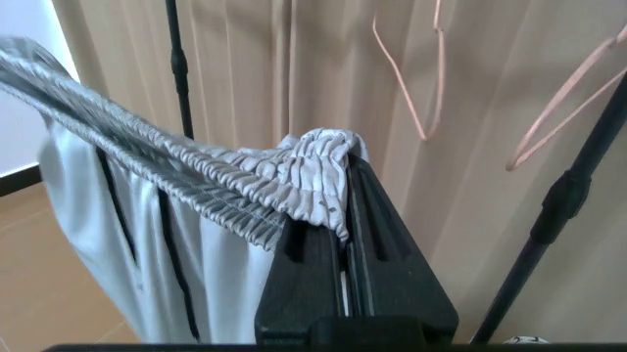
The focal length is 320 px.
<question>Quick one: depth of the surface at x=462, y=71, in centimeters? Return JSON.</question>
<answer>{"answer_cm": 62.0}</answer>
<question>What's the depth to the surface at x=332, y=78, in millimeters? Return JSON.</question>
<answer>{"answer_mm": 766}</answer>
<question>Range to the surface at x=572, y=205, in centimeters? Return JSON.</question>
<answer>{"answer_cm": 34.1}</answer>
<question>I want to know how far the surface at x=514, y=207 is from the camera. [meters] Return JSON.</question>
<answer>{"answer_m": 0.714}</answer>
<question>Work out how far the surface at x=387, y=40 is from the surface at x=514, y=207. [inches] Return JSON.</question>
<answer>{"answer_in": 18.4}</answer>
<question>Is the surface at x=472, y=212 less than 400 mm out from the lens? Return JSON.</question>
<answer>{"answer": false}</answer>
